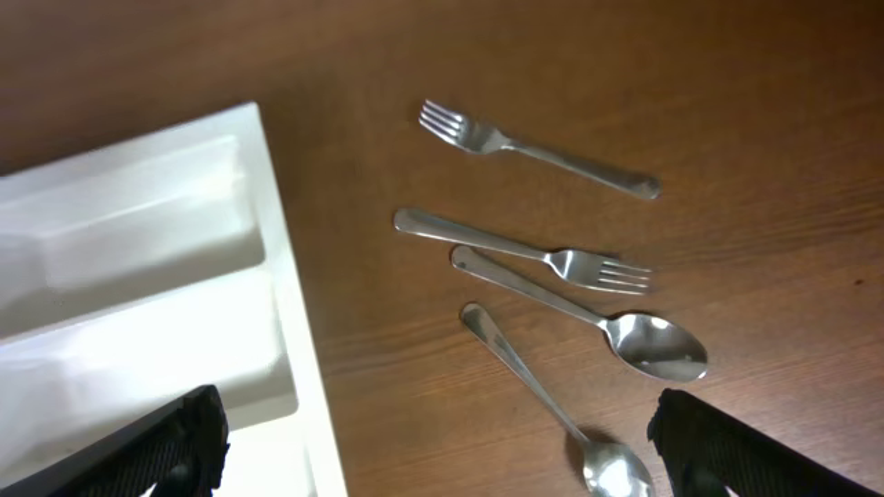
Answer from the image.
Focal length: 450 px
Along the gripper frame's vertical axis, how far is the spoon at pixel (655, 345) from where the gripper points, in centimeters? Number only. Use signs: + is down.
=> 12.8
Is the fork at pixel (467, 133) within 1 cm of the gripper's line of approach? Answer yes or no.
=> no
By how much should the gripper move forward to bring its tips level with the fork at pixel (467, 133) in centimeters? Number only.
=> 28.9
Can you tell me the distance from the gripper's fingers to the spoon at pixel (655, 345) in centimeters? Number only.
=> 28.0
